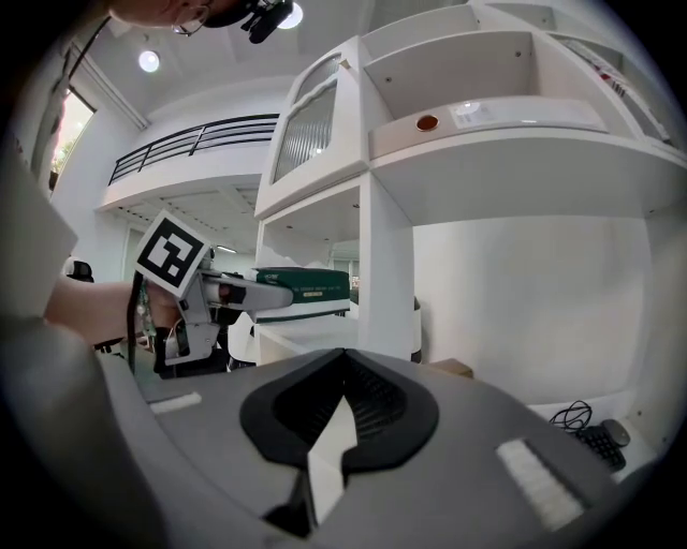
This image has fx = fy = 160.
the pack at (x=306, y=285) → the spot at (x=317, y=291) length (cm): 2
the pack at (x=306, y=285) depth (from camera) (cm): 22
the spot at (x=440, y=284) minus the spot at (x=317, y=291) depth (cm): 75
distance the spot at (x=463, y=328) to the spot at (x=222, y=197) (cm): 363
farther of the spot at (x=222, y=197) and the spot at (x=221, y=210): spot at (x=221, y=210)
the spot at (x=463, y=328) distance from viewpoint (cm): 76
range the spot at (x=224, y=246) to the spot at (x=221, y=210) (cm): 303
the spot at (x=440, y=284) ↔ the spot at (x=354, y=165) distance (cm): 103
